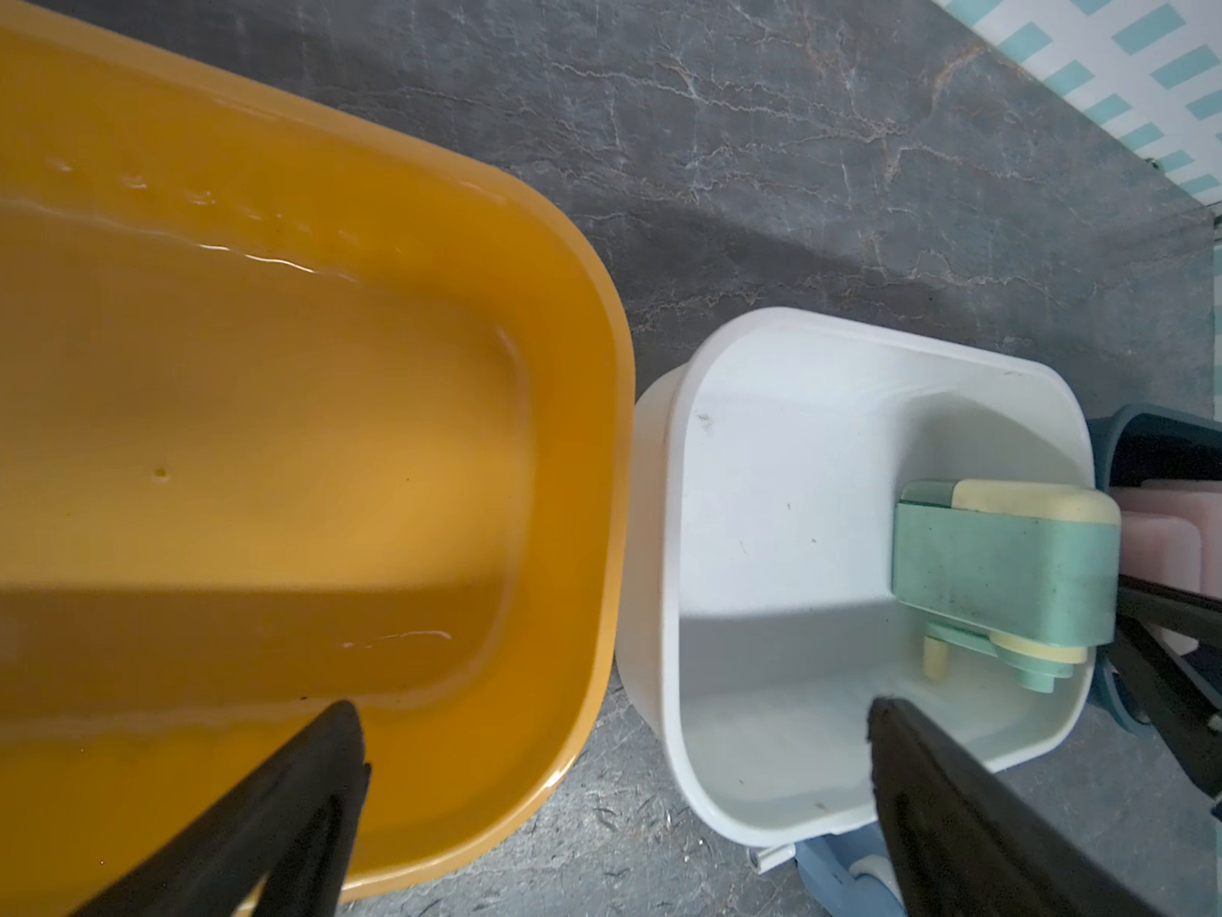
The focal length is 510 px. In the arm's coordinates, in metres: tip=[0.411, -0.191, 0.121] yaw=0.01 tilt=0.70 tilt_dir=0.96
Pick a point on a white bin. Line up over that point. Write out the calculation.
White bin: at (809, 412)
Spot straight below the gripper: (487, 615)
Gap right in the picture: about 0.160 m
Gap up in the picture: about 0.078 m
Picture right, in the arm's axes = (cos(yaw), sin(yaw)) = (cos(0.01), sin(0.01)) = (1.000, 0.010)
Picture up, in the arm's axes = (-sin(yaw), cos(yaw)) = (-0.010, 1.000)
Move = gap right * picture right + gap up * picture up = 0.160 * (1.000, 0.010) + 0.078 * (-0.010, 1.000) = (0.159, 0.080) m
New position = tip + move = (0.411, -0.191) + (0.159, 0.080) = (0.570, -0.111) m
Length of the move = sqrt(0.159^2 + 0.080^2) = 0.178 m
Already lined up (within 0.02 m)? 0.178 >= 0.02, so no
